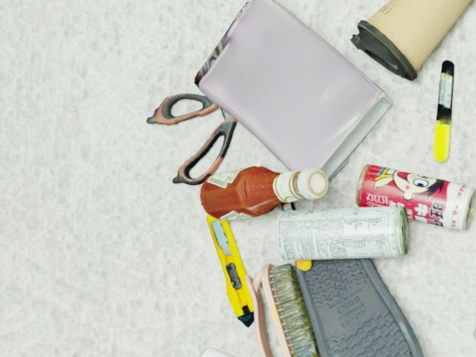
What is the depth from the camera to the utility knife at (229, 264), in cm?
108.1
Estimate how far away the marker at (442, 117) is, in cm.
101.4
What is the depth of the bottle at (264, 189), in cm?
100.0
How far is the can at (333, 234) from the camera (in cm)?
97.6
